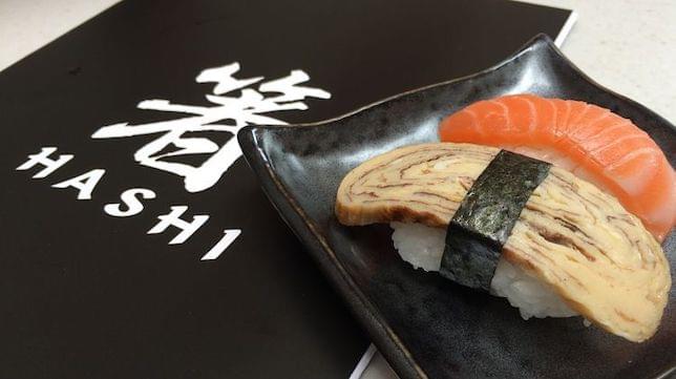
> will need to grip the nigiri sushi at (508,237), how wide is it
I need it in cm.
About 3.3 centimeters
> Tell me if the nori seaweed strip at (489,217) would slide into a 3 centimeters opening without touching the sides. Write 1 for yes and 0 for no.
1
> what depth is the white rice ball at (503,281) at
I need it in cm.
About 24.6 centimeters
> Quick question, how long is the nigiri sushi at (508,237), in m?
About 0.081 meters
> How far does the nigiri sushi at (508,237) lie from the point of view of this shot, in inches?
About 9.3 inches
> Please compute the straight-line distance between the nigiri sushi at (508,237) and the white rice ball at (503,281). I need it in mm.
About 14 millimeters
